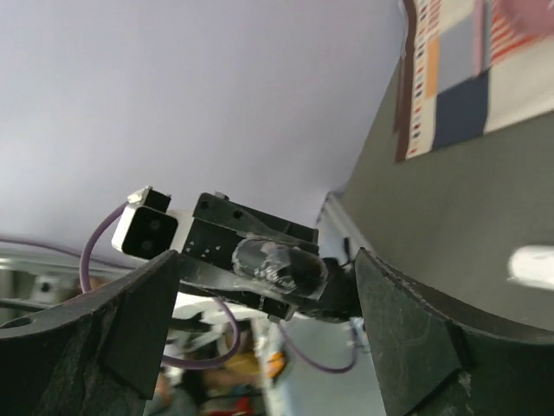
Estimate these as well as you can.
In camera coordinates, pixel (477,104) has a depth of 43.8 cm.
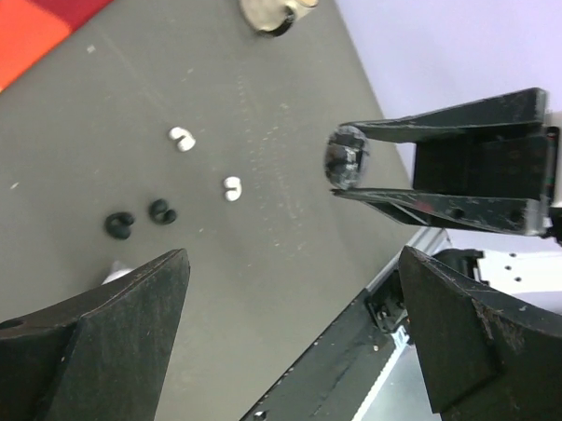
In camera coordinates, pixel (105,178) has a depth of 34.0 cm.
